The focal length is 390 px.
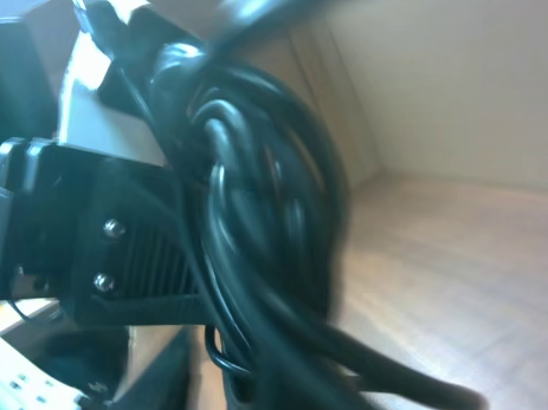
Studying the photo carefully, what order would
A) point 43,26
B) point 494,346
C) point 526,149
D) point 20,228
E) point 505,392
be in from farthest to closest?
1. point 43,26
2. point 526,149
3. point 494,346
4. point 505,392
5. point 20,228

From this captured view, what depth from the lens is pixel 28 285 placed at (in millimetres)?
141

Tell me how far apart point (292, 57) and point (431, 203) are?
19.02 inches

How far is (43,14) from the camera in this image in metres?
0.807

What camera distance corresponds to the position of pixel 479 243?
2.111 feet

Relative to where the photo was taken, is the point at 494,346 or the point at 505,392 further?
the point at 494,346

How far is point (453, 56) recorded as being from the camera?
69.6 cm

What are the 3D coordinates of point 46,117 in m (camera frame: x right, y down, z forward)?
(-0.124, -0.048, 0.200)

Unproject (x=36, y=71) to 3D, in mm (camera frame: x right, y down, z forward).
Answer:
(-128, -72, 196)

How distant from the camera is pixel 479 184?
31.69 inches

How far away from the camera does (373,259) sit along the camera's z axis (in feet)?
2.415

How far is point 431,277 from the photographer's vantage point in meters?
0.622

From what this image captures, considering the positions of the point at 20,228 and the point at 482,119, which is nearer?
the point at 20,228

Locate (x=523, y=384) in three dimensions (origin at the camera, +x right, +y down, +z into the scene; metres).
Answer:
(0.257, 0.186, 0.413)

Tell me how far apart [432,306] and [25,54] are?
562 mm

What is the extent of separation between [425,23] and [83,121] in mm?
720

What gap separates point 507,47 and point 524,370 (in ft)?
1.524

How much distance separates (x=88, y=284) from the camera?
0.459 feet

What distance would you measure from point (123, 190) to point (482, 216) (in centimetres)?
70.7

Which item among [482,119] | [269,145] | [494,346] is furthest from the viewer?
[482,119]

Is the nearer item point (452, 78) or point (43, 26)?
point (452, 78)

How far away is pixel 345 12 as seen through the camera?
87.5cm
